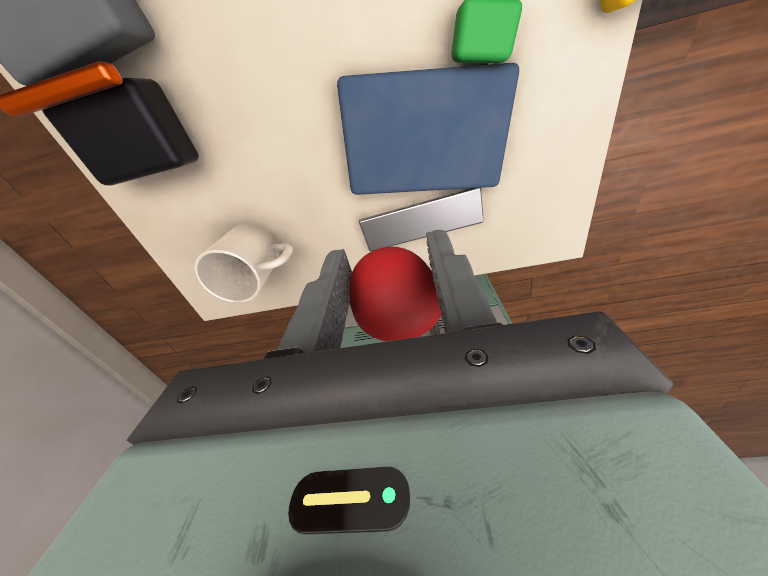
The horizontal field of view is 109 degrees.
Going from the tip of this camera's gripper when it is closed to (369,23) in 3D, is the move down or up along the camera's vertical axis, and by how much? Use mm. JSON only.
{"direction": "up", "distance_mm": 260}

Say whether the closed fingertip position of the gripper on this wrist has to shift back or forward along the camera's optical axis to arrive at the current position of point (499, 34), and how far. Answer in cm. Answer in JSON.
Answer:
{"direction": "forward", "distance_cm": 11.1}

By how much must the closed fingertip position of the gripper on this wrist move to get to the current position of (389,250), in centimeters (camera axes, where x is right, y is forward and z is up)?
(0.0, -1.5, 0.1)

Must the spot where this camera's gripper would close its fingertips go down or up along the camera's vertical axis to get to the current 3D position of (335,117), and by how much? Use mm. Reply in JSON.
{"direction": "up", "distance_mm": 192}

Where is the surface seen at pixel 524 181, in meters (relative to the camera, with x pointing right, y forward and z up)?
(0.194, 0.376, 0.147)

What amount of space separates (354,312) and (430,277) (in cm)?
4.2

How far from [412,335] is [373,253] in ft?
0.148

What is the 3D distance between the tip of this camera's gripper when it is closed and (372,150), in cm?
24.0

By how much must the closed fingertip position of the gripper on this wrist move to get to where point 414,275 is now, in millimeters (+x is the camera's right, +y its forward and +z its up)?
(12, -21, -12)

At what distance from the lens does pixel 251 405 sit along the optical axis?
0.061 meters

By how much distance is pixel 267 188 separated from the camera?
15.25 inches

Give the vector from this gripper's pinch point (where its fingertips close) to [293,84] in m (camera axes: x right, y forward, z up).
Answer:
(-0.108, 0.165, 0.219)

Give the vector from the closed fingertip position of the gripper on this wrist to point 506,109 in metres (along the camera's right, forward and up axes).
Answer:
(0.137, 0.158, 0.185)

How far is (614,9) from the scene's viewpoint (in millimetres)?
262

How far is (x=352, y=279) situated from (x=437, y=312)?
0.045 meters

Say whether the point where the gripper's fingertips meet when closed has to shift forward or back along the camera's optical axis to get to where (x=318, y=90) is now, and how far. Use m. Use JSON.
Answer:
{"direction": "forward", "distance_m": 0.168}

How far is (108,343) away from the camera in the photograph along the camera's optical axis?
5.507ft

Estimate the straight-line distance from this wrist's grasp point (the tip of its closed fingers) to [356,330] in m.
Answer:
0.785

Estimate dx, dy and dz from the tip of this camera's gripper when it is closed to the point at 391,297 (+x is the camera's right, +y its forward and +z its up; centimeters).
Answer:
(0.1, -2.6, -2.2)

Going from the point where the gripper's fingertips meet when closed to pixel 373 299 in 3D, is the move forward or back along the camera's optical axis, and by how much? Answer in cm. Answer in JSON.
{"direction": "back", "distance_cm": 2.4}
